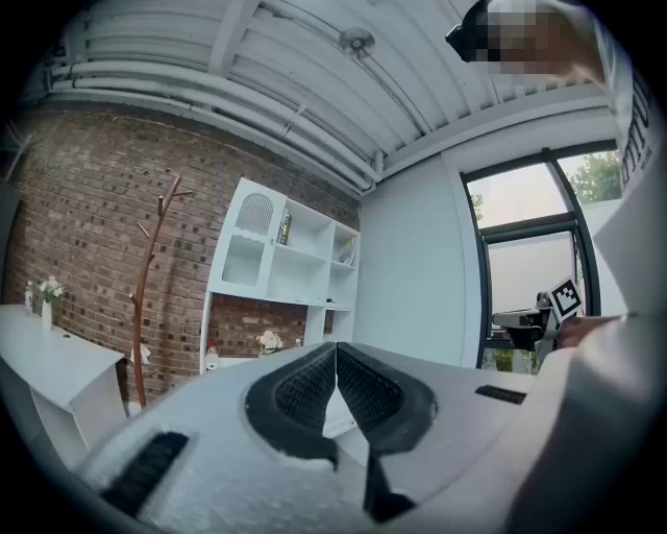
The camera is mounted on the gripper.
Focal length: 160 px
### What distance separates the surface at <340, 198> from the surface at <383, 382>? Round it.
Somewhere around 186 cm.

### I'd like to know the distance between the surface at <200, 307> and the surface at <412, 170>. Round it.
The distance is about 223 cm.

### If I'm looking through this camera, how far away is the surface at <412, 170>? Round it.
Maybe 144 cm.

### Is the surface at <340, 198> located more distant from the camera compared to the surface at <208, 267>?
Yes

### Please tell me the depth of the surface at <383, 382> as seen from the camera. Round it.
Around 6 cm.

### What's the depth of the surface at <200, 307> in this frame? Round it.
Approximately 82 cm.

